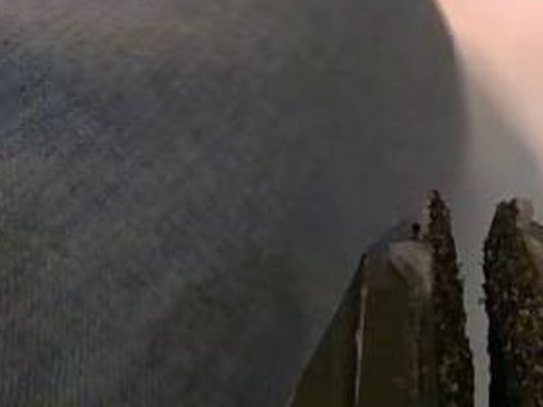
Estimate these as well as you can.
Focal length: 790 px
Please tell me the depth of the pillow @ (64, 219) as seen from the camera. 14.7 centimetres.
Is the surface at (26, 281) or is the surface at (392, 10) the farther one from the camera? The surface at (392, 10).
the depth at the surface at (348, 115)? 21.1 centimetres.
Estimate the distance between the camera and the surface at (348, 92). 21.5 centimetres.
